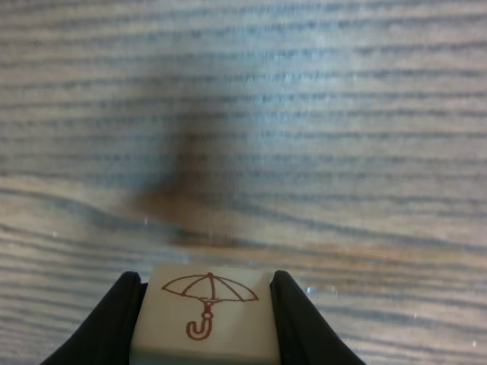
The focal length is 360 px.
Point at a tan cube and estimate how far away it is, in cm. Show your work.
Location: (205, 324)
Edges: (139, 314), (272, 314)
Apparent size = 272 - 139 = 133 px
Actual size ~ 2.9 cm
Distance from the camera = focal length * actual size / apparent size = 360 * 2.9 / 133 = 7.8 cm
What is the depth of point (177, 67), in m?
0.126
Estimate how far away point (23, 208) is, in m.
0.133
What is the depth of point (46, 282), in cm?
13.6
